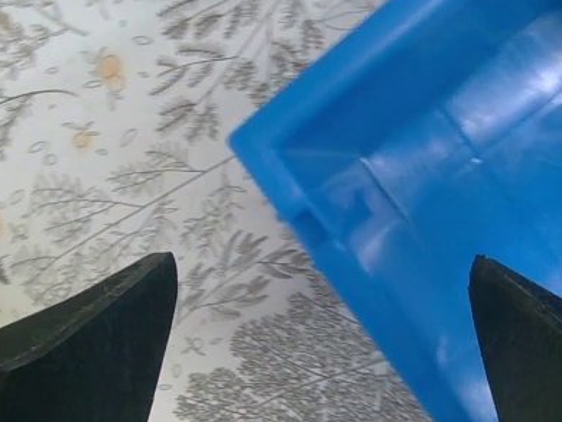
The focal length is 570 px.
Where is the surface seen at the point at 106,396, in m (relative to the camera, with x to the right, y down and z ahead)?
(-0.032, 0.035, 0.109)

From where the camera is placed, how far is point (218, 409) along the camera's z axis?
30.1 cm

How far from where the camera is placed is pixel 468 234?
251 millimetres

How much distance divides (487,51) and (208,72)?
0.14 meters

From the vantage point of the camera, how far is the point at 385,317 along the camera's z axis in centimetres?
15.9

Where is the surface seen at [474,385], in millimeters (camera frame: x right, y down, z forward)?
(88, 79, 251)

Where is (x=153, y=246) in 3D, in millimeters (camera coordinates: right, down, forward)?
(-66, 19, 306)

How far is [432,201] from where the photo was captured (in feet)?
0.84

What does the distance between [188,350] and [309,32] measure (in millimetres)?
174

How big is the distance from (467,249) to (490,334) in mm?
128

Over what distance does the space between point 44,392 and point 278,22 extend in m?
0.23

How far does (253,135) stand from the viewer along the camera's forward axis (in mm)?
165

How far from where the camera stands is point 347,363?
276 mm

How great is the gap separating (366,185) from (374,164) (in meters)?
0.01

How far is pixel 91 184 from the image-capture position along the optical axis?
31.5 cm

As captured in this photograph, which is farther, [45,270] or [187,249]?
[45,270]

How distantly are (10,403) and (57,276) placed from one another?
0.874 ft

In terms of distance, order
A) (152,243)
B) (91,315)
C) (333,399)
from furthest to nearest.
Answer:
(152,243)
(333,399)
(91,315)

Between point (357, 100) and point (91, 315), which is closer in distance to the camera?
point (91, 315)

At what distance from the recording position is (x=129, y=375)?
121mm

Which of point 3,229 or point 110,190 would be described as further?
point 3,229

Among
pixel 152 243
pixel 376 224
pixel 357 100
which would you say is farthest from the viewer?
pixel 152 243

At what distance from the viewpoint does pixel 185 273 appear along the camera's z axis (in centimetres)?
30.1
